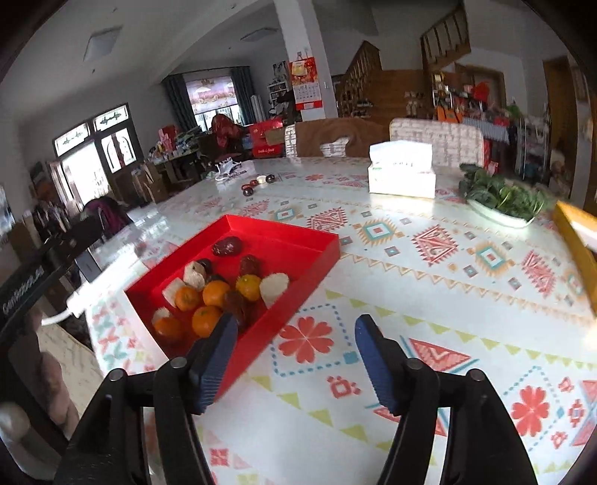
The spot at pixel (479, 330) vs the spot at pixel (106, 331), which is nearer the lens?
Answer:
spot at pixel (479, 330)
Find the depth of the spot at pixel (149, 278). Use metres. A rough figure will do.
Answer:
0.31
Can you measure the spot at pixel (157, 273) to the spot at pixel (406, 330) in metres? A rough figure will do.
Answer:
0.36
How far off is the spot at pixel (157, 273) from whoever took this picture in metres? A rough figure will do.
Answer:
0.32
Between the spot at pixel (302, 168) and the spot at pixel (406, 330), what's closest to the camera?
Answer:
spot at pixel (406, 330)
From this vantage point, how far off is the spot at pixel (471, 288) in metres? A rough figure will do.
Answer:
0.21
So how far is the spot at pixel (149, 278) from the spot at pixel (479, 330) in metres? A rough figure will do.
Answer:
0.44
